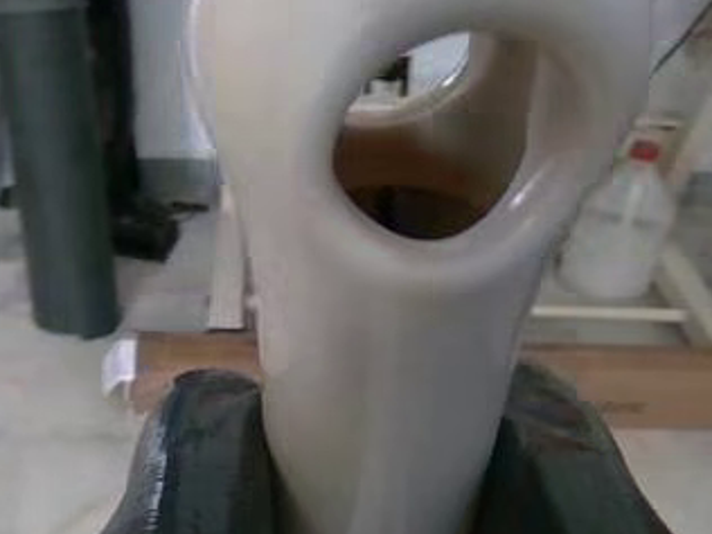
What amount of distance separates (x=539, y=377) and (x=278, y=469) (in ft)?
0.089

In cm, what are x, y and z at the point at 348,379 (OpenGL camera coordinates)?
(-0.1, -0.9, -6.9)

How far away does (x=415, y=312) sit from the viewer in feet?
0.210

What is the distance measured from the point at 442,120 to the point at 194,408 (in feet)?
0.106

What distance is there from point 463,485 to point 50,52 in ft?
3.568

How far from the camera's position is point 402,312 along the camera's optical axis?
64 mm

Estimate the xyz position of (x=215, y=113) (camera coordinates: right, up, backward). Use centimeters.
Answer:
(-1.0, 1.0, -6.4)

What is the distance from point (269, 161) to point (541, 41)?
2.0 centimetres

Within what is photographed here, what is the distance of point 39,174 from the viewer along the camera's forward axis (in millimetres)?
1131

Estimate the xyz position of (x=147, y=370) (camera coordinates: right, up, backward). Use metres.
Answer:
(-0.253, -0.126, -1.092)

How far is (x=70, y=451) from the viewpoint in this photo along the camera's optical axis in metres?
1.062

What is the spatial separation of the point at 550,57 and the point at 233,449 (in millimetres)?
39

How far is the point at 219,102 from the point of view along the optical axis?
6.3cm

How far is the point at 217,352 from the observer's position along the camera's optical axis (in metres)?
1.122

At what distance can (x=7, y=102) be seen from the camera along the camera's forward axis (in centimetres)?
109.3

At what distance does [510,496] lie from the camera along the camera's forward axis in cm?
7.6

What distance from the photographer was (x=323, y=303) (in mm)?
65
